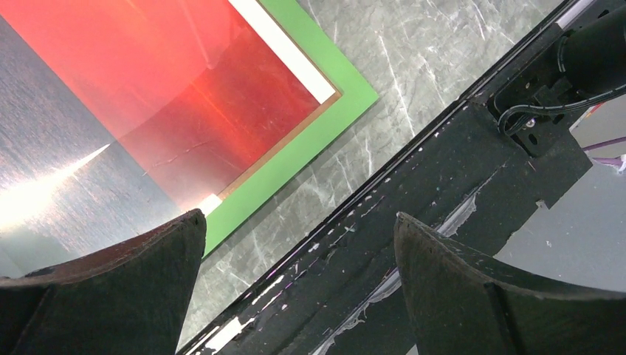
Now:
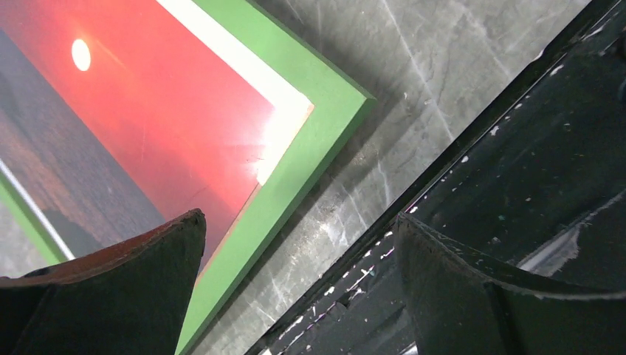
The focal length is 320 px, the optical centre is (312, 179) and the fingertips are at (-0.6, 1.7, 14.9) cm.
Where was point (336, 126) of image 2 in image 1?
[352, 114]
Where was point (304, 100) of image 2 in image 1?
[332, 89]
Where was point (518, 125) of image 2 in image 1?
[449, 133]
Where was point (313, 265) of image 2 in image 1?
[301, 225]
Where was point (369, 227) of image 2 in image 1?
[354, 192]
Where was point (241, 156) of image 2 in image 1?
[261, 121]
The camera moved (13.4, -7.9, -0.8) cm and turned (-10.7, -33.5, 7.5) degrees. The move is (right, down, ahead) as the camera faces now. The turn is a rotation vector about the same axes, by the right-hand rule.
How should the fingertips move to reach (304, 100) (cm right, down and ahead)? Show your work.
Match in image 1: (332, 89)
Lens distortion: small
With the camera's turn undone = (332, 89) rotated by (10.7, 33.5, -7.5) degrees = (543, -32)
Parallax in x = 543 - 304 = 239 px
Pixels from centre = 543 - 312 = 231 px
Depth = (focal length * move right - pixels from centre * move ahead) / parallax = (320 * 13.4 - 231 * (-0.8)) / 239 = (4288 - (-184.8)) / 239 = 4472.8 / 239 = 18.7 cm
Right of the camera = (x - centre x) * depth / focal length = (304 - 312) * 18.7 / 320 = -0.5 cm
Down from the camera = (y - centre y) * depth / focal length = (100 - 179) * 18.7 / 320 = -4.6 cm
Offset = (right, down, depth) - fingertips = (-0.5, -4.6, 18.7) - (-0.6, 1.7, 14.9) = (0.1, -6.3, 3.8) cm
Is that point where the fingertips would close? no
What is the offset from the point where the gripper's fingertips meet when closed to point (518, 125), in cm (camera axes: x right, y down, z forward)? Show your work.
Match in image 1: (449, 133)
Lens distortion: small
With the camera's turn undone = (449, 133) rotated by (10.7, 33.5, -7.5) degrees = (807, -40)
Parallax in x = 807 - 518 = 289 px
Pixels from centre = 807 - 312 = 495 px
Depth = (focal length * move right - pixels from centre * move ahead) / parallax = (320 * 13.4 - 495 * (-0.8)) / 289 = (4288 - (-396)) / 289 = 4684 / 289 = 16.2 cm
Right of the camera ~ 10.6 cm
Down from the camera ~ -2.8 cm
Offset = (right, down, depth) - fingertips = (10.6, -2.8, 16.2) - (-0.6, 1.7, 14.9) = (11.2, -4.5, 1.3) cm
Is that point where the fingertips would close? no
